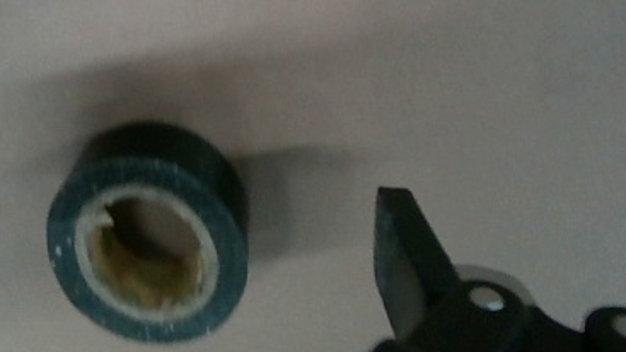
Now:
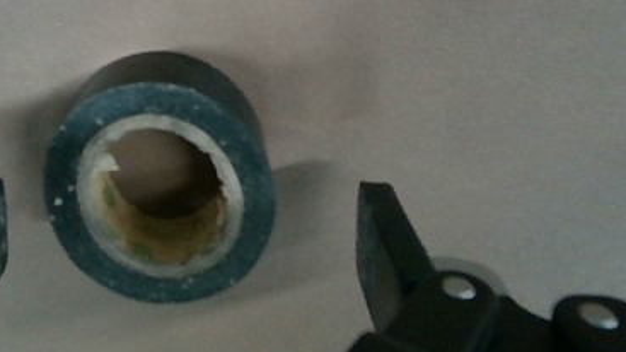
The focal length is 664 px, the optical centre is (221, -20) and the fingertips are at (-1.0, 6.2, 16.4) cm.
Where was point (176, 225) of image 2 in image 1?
[165, 270]
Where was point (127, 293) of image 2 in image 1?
[116, 330]
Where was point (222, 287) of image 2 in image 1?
[199, 333]
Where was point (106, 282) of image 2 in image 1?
[98, 320]
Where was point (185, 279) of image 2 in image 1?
[166, 324]
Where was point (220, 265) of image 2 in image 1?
[198, 315]
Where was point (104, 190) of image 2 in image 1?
[100, 241]
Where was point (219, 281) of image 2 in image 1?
[196, 328]
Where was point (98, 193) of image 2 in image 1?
[94, 244]
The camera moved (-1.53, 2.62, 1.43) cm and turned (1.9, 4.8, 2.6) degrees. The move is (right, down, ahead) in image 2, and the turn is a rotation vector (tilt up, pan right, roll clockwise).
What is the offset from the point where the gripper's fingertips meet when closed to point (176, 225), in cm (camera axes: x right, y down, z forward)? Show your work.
Same point in image 1: (165, 270)
Lens distortion: small
Corrected for the turn = (165, 270) rotated by (-1.9, -4.8, -2.6) degrees = (121, 303)
Shift in y = 303 - 225 = 78 px
Pixels from centre = 303 - (-20) = 323 px
Depth = (focal length · move down - pixels from centre · move ahead) / shift = (664 · 2.62 - 323 · 1.43) / 78 = (1739.68 - 461.89) / 78 = 1277.79 / 78 = 16.4 cm
Right of the camera = (x - centre x) · depth / focal length = (176 - 221) · 16.4 / 664 = -1.1 cm
Down from the camera = (y - centre y) · depth / focal length = (225 - (-20)) · 16.4 / 664 = 6.1 cm
Offset = (right, down, depth) - fingertips = (-1.1, 6.1, 16.4) - (-1.0, 6.2, 16.4) = (-0.1, -0.1, 0.0) cm
Between the fingers? yes
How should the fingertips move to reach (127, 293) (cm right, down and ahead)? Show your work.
Same point in image 1: (116, 330)
Lens distortion: small
Corrected for the turn = (116, 330) rotated by (-1.9, -4.8, -2.6) degrees = (73, 371)
Shift in y = 371 - 293 = 78 px
Pixels from centre = 371 - (-20) = 391 px
Depth = (focal length · move down - pixels from centre · move ahead) / shift = (664 · 2.62 - 391 · 1.43) / 78 = (1739.68 - 559.13) / 78 = 1180.55 / 78 = 15.1 cm
Right of the camera = (x - centre x) · depth / focal length = (127 - 221) · 15.1 / 664 = -2.1 cm
Down from the camera = (y - centre y) · depth / focal length = (293 - (-20)) · 15.1 / 664 = 7.1 cm
Offset = (right, down, depth) - fingertips = (-2.1, 7.1, 15.1) - (-1.0, 6.2, 16.4) = (-1.1, 0.9, -1.3) cm
Between the fingers? yes
